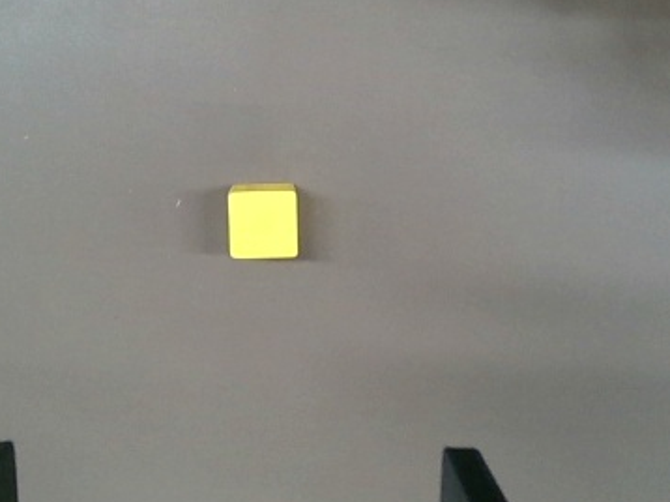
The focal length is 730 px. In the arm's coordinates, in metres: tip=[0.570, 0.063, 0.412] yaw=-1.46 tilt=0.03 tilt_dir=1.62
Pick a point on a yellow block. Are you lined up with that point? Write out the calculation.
Yellow block: at (262, 221)
Where the gripper would land: (278, 225)
Error right in the picture ≈ -0.012 m
Error up in the picture ≈ 0.003 m
Picture right, in the arm's axes = (cos(yaw), sin(yaw)) = (cos(-1.46), sin(-1.46)) = (0.111, -0.994)
Picture up, in the arm's axes = (-sin(yaw), cos(yaw)) = (0.994, 0.111)
Move = error right × picture right + error up × picture up = -0.012 × (0.111, -0.994) + 0.003 × (0.994, 0.111) = (0.002, 0.012) m
Goal = tip + move = (0.570, 0.063) + (0.002, 0.012) = (0.572, 0.075) m
Length of the move = √(0.002² + 0.012²) = 0.012 m
Lined up (within 0.02 m)? 0.012 < 0.02, so yes
